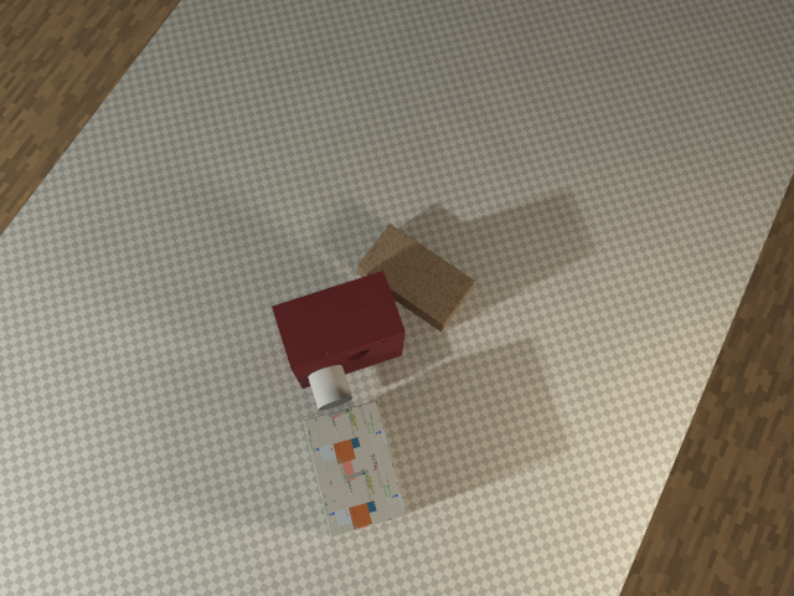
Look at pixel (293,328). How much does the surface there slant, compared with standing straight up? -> 90°
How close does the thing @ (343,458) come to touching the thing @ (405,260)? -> 0.127 m
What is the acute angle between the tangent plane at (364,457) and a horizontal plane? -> 0°
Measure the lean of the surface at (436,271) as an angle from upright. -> 90°
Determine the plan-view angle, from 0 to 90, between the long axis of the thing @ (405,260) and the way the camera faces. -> 59°
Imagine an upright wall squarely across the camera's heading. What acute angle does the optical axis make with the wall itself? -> 17°
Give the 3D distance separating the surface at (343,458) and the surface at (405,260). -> 0.259 m
